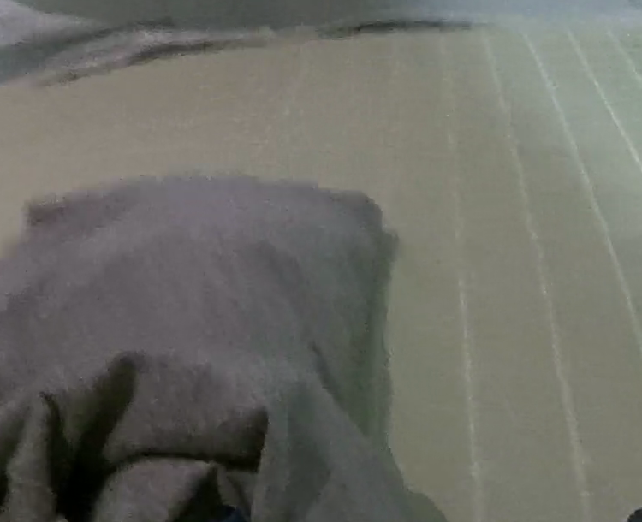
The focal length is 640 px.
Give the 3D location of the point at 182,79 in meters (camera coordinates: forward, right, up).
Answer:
(0.555, -0.129, 0.166)

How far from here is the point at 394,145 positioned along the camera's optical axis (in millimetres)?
403

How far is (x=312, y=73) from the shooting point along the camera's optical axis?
0.518m

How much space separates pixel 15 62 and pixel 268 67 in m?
0.332

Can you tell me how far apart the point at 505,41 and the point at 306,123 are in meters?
0.217

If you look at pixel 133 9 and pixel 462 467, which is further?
pixel 133 9

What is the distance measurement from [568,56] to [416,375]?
369mm

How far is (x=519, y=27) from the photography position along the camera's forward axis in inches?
21.75

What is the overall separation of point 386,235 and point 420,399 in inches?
4.27

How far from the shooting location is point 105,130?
1.629ft

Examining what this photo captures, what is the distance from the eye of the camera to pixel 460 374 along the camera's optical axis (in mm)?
253

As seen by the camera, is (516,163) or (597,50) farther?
(597,50)

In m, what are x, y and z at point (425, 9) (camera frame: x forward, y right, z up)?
(0.572, 0.090, 0.243)

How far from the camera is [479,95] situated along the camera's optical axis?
44.7 cm

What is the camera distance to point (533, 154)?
0.377 m

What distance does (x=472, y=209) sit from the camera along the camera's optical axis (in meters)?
0.340

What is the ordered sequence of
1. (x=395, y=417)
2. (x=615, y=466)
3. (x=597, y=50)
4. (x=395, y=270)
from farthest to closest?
(x=597, y=50)
(x=395, y=270)
(x=395, y=417)
(x=615, y=466)

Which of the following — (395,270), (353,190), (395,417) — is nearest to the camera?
(395,417)

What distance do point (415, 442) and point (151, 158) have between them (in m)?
0.300

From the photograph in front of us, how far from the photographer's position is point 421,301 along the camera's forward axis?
28.9 cm

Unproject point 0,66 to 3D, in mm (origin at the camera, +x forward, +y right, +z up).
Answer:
(652, -380, 234)

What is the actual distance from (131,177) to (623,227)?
1.032 ft

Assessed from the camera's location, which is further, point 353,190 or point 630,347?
point 353,190
